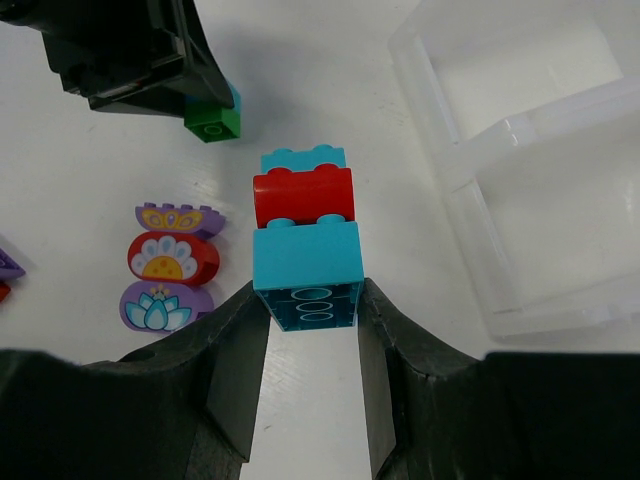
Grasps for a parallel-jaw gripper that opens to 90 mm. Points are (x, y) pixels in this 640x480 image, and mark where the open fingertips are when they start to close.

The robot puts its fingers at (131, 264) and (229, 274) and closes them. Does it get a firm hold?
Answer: Yes

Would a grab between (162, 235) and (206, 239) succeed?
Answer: No

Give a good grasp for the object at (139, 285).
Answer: [[129, 275], [227, 299]]

